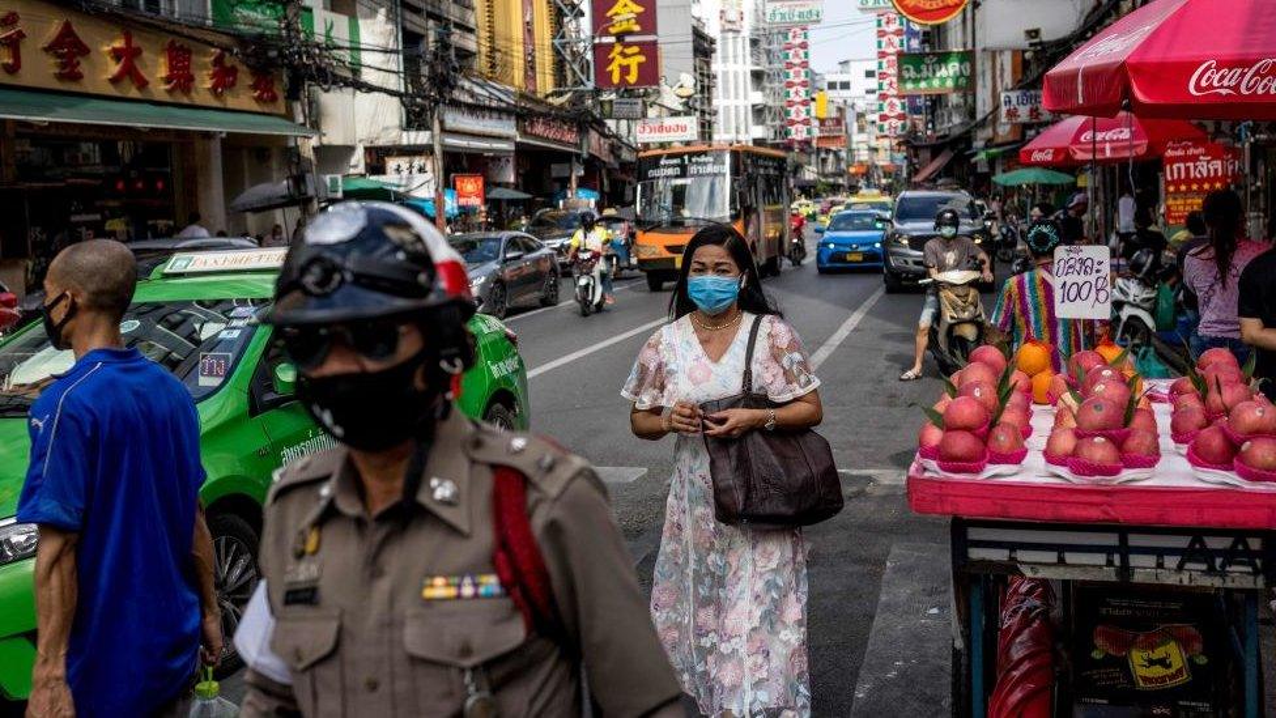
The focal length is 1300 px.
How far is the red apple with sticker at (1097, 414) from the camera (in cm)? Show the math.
Endpoints: (1076, 415), (1124, 415)
Physical size ≈ 13.6 cm
Size in the image = 1124 - 1076 = 48 px
Distance = focal length × physical size / size in the image = 1300 × 13.6 / 48 = 368.3 cm
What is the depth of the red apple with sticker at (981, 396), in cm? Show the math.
Endpoints: (962, 384), (997, 403)
Physical size ≈ 12.0 cm
Size in the image = √((997 - 962)² + (403 - 384)²) = 40 px
Distance = focal length × physical size / size in the image = 1300 × 12.0 / 40 = 390.0 cm
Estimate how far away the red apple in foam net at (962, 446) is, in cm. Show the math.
Endpoints: (938, 446), (985, 446)
Physical size ≈ 13.3 cm
Size in the image = 985 - 938 = 47 px
Distance = focal length × physical size / size in the image = 1300 × 13.3 / 47 = 367.9 cm
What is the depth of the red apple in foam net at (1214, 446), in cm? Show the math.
Endpoints: (1187, 450), (1236, 450)
Physical size ≈ 13.4 cm
Size in the image = 1236 - 1187 = 49 px
Distance = focal length × physical size / size in the image = 1300 × 13.4 / 49 = 355.5 cm
